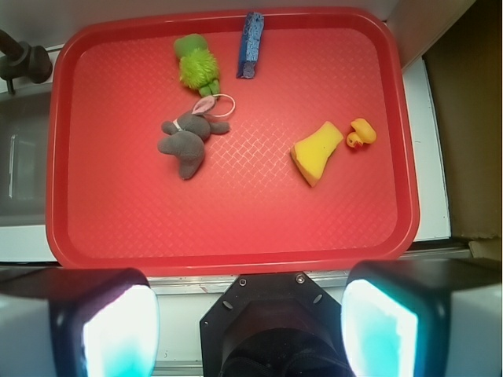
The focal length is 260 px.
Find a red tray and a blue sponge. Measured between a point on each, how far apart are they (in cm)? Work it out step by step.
Red tray: pixel (93, 228), depth: about 29.2 cm
Blue sponge: pixel (250, 44), depth: about 27.9 cm
Offset across the image: about 27.1 cm
Depth offset = 29.2 - 27.9 = 1.3 cm
Total distance = sqrt(offset across the image^2 + depth offset^2) = sqrt(27.1^2 + 1.3^2) = 27.1 cm
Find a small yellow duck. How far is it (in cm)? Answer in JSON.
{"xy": [361, 133], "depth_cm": 27.1}
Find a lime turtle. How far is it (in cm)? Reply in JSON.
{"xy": [196, 64], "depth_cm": 27.1}
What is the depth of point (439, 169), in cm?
29.4
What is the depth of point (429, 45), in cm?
25.7
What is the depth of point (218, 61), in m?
0.306
